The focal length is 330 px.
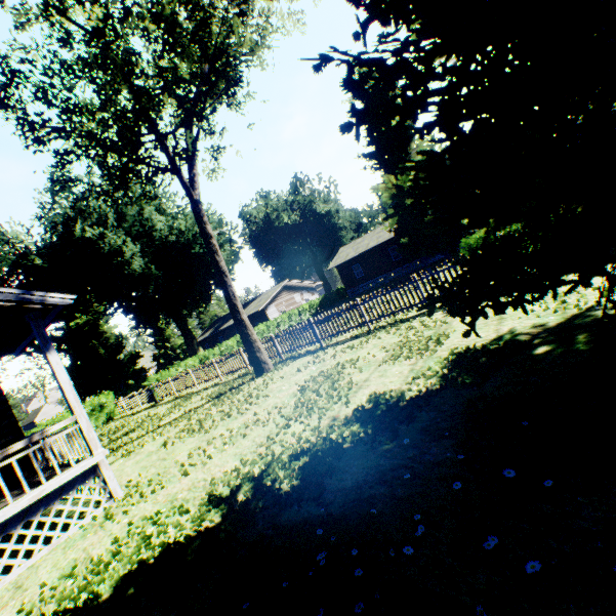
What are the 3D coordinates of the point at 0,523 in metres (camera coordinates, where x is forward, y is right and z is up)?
(5.73, -5.41, -3.79)

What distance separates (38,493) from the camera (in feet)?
20.0

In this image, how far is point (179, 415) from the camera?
13.8m

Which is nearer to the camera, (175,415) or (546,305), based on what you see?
(546,305)

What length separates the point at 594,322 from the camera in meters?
5.18

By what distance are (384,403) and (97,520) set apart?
20.1ft

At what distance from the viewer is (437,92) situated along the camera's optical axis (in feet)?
13.3

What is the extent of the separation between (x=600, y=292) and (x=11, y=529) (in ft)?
33.0

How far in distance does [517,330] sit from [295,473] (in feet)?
15.9

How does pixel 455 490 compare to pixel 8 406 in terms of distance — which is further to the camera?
pixel 8 406

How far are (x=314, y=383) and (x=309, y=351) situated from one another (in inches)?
244

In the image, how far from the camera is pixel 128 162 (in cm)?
1333

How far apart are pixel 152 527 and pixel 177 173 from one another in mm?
13396

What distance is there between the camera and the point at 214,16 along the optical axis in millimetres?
15643

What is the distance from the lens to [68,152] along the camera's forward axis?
11.5 meters

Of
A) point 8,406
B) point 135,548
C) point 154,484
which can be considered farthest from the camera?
point 8,406

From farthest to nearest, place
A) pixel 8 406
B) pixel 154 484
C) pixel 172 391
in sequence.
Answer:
pixel 172 391
pixel 8 406
pixel 154 484

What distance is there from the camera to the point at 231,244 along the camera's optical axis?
4556cm

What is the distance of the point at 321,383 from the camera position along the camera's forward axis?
8.68 m

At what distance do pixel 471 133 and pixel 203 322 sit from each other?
2648 inches

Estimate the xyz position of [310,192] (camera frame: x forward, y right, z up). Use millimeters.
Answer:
(54930, 291, 19455)

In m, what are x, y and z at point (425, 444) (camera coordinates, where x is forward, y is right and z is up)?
(4.04, 1.43, -1.66)

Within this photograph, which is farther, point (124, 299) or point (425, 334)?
point (124, 299)
